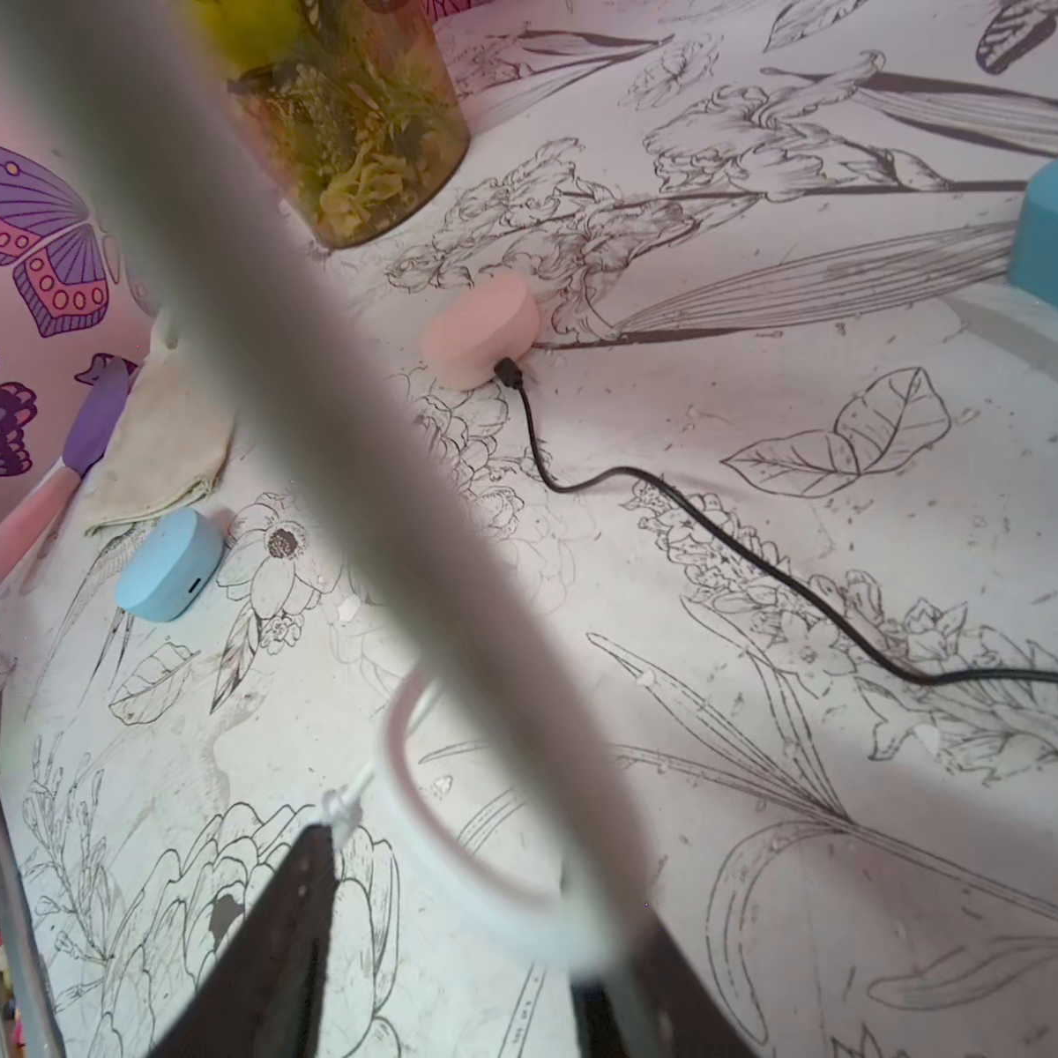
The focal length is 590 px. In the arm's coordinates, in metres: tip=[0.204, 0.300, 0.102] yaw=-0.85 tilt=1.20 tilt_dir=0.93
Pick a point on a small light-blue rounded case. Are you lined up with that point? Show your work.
Small light-blue rounded case: at (163, 578)
Spot straight below the gripper: (612, 930)
Error right in the image ≈ -0.197 m
Error up in the image ≈ 0.146 m
Image right, in the arm's axes = (cos(yaw), sin(yaw)) = (cos(-0.85), sin(-0.85)) = (0.660, -0.751)
Image up, in the arm's axes = (-sin(yaw), cos(yaw)) = (0.751, 0.660)
Move = error right * image right + error up * image up = -0.197 * (0.660, -0.751) + 0.146 * (0.751, 0.660) = (-0.020, 0.244) m
New position = tip + move = (0.204, 0.300) + (-0.020, 0.244) = (0.184, 0.544) m
Distance to move = sqrt((-0.020)^2 + 0.244^2) = 0.245 m
Lined up (within 0.02 m)? 0.245 >= 0.02, so no
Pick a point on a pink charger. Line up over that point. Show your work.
Pink charger: at (487, 328)
Spot straight below the gripper: (612, 930)
Error right in the image ≈ -0.013 m
Error up in the image ≈ 0.219 m
Image right, in the arm's axes = (cos(yaw), sin(yaw)) = (cos(-0.85), sin(-0.85)) = (0.660, -0.751)
Image up, in the arm's axes = (-sin(yaw), cos(yaw)) = (0.751, 0.660)
Move = error right * image right + error up * image up = -0.013 * (0.660, -0.751) + 0.219 * (0.751, 0.660) = (0.156, 0.154) m
New position = tip + move = (0.204, 0.300) + (0.156, 0.154) = (0.360, 0.454) m
Distance to move = sqrt(0.156^2 + 0.154^2) = 0.219 m
Already lined up (within 0.02 m)? 0.219 >= 0.02, so no
